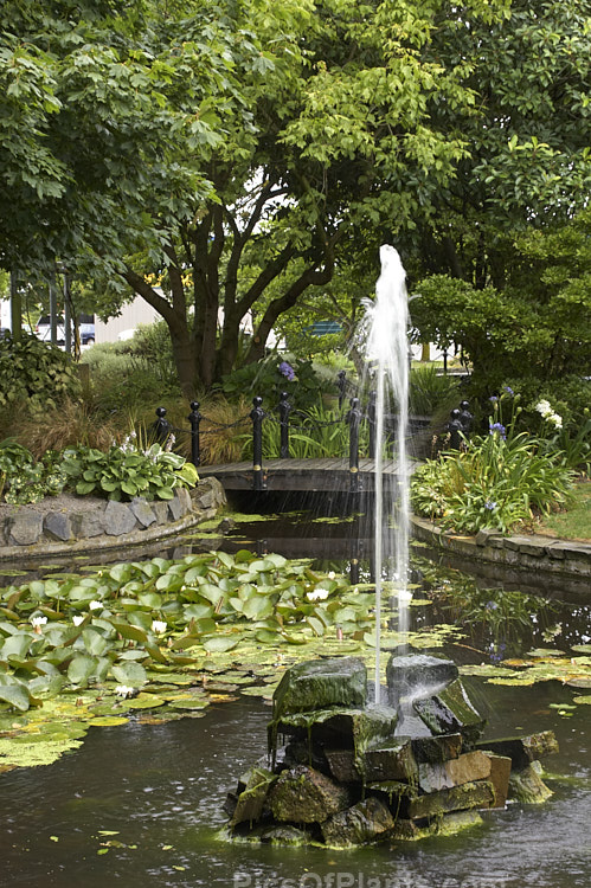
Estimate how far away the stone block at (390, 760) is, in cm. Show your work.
Opposite edges: (362, 764), (417, 764)
Physical span ≈ 21.8 cm
Apparent span = 417 − 362 = 55 px
Focal length ≈ 1010 px
Depth = focal length × physical span ÷ apparent span = 1010 × 21.8 ÷ 55 = 400.3 cm
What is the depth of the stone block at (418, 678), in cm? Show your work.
Opposite edges: (387, 694), (457, 667)
Physical span ≈ 34.4 cm
Apparent span = √((457 − 387)² + (694 − 667)²) = 75 px
Depth = focal length × physical span ÷ apparent span = 1010 × 34.4 ÷ 75 = 463.3 cm
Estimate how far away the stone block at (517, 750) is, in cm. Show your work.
Opposite edges: (476, 748), (555, 735)
Physical span ≈ 34.9 cm
Apparent span = √((555 − 476)² + (748 − 735)²) = 80 px
Depth = focal length × physical span ÷ apparent span = 1010 × 34.9 ÷ 80 = 440.6 cm
